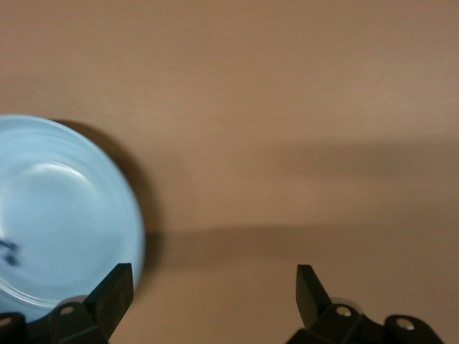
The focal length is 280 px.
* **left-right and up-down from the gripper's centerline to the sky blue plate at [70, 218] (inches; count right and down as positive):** (-5.4, -0.5)
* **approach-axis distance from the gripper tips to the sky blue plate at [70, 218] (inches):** 3.6
